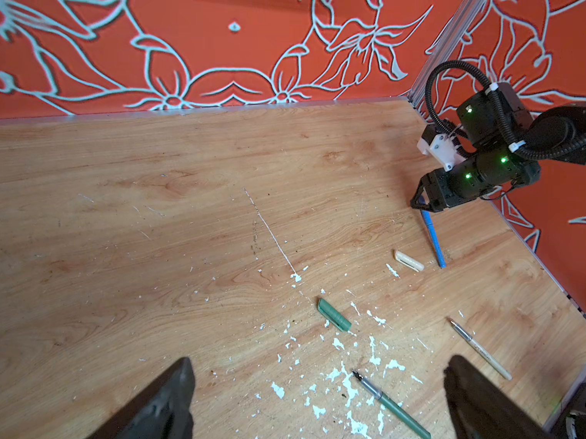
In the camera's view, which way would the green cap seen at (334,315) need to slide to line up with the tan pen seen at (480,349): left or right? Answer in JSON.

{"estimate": "right"}

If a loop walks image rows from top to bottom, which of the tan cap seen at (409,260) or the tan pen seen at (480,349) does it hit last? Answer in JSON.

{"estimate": "the tan pen"}

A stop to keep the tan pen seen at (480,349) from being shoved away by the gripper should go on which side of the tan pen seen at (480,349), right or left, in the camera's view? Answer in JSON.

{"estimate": "right"}

